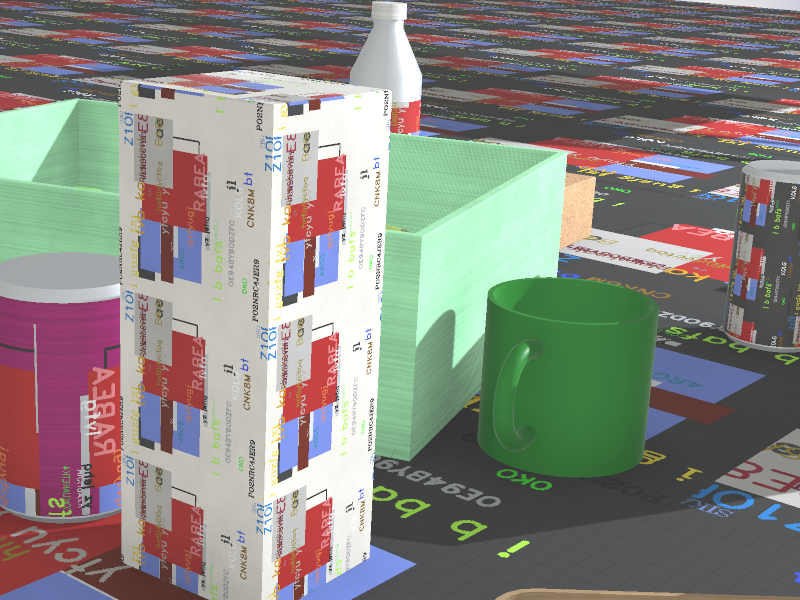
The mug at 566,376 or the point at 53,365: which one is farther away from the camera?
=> mug at 566,376
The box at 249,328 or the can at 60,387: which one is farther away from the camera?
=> can
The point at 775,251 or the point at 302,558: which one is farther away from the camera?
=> point at 775,251
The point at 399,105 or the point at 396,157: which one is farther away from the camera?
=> point at 399,105
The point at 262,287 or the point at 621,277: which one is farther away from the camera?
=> point at 621,277
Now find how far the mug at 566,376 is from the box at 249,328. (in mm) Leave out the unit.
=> 222
